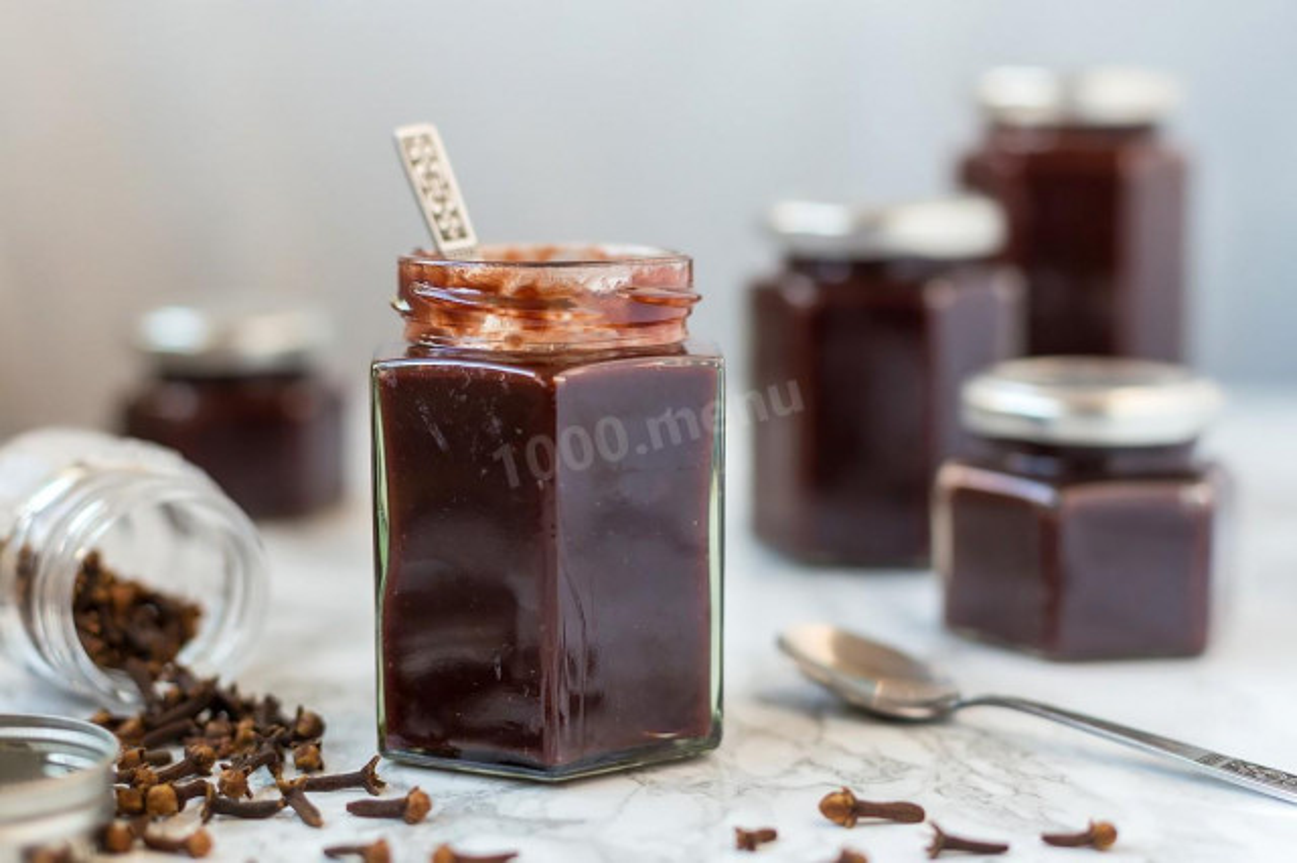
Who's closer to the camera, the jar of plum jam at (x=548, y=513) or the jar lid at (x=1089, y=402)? the jar of plum jam
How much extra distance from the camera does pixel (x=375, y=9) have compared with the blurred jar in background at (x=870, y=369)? about 0.191 metres
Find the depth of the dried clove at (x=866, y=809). about 0.473 metres
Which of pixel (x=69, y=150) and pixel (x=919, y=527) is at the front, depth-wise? pixel (x=919, y=527)
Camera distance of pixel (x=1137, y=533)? about 0.564 metres
